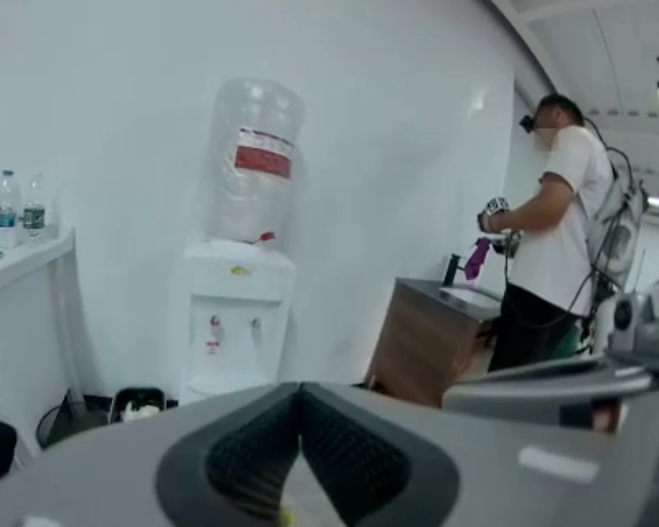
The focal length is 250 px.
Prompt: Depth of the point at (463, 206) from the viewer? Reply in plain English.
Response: The point at (463, 206) lies at roughly 1380 millimeters from the camera.

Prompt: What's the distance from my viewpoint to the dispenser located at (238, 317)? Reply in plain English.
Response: The dispenser located at (238, 317) appears at a camera distance of 637 millimeters.

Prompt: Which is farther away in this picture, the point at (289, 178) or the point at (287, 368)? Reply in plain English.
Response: Given the point at (289, 178) and the point at (287, 368), the farther one from the lens is the point at (287, 368).

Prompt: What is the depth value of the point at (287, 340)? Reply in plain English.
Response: The distance between the lens and the point at (287, 340) is 1029 millimeters.

